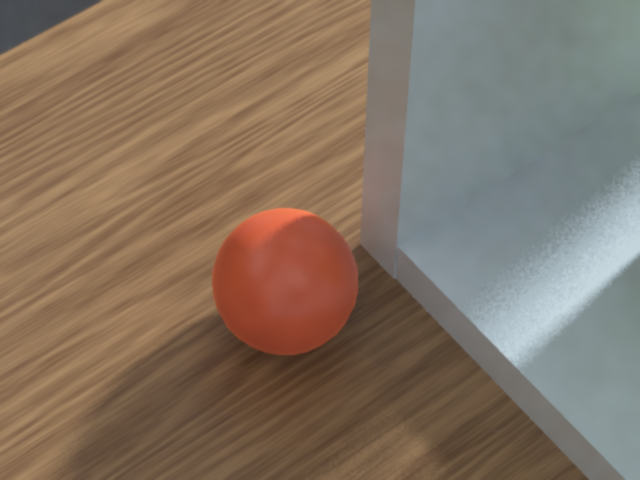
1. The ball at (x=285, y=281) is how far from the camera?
~43.6 centimetres
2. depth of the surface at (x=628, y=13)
~46.2 centimetres
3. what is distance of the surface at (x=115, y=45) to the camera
~53.2 centimetres
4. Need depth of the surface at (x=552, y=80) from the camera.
~46.0 centimetres
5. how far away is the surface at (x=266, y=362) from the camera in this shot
~46.4 centimetres
